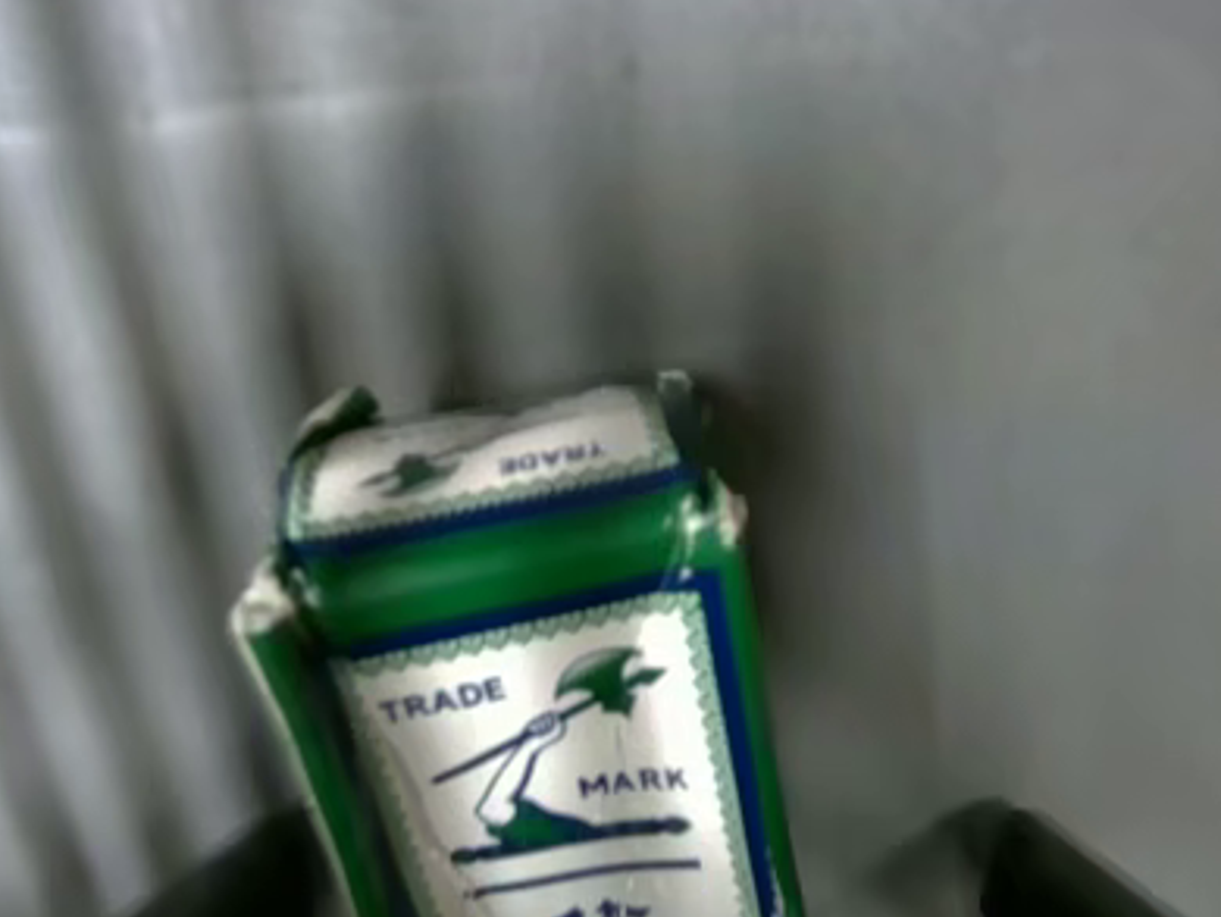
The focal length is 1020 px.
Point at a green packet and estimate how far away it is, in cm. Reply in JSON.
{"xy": [496, 614], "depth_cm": 6.4}
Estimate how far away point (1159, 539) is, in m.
0.090
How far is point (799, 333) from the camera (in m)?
0.083
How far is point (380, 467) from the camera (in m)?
0.070
